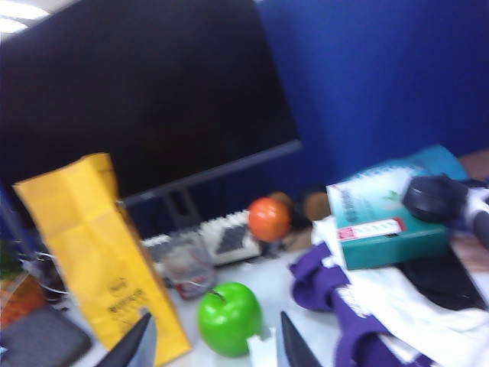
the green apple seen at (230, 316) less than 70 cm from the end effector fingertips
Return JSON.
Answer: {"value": true}
